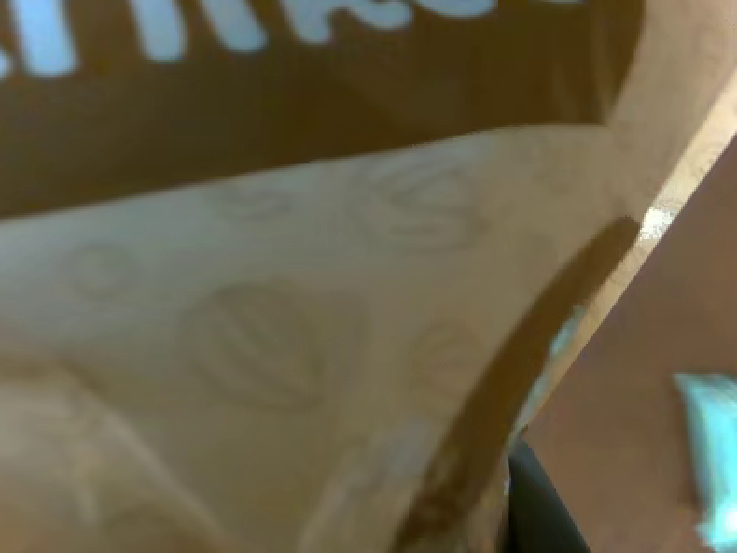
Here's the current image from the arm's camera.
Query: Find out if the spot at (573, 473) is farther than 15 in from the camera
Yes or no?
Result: yes
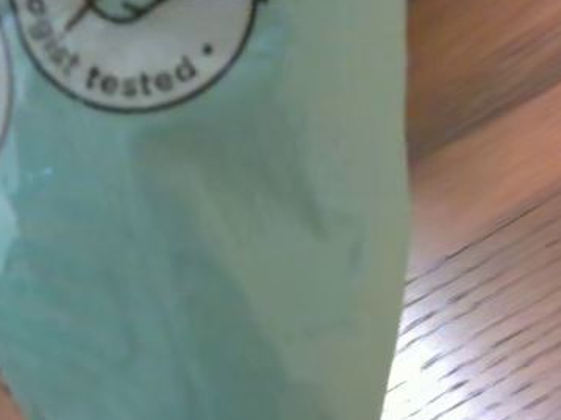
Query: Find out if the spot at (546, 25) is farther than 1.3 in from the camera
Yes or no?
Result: yes
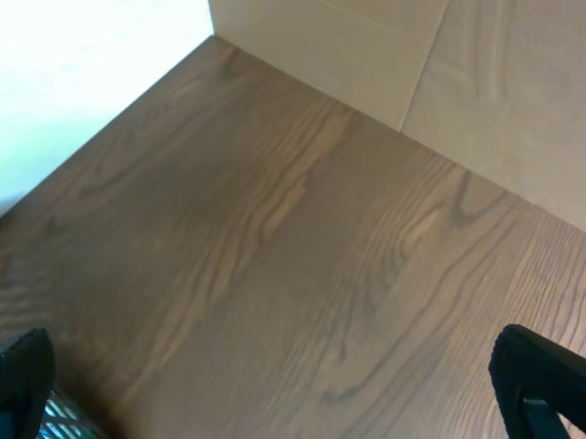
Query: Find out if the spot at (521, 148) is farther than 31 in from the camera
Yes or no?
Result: no
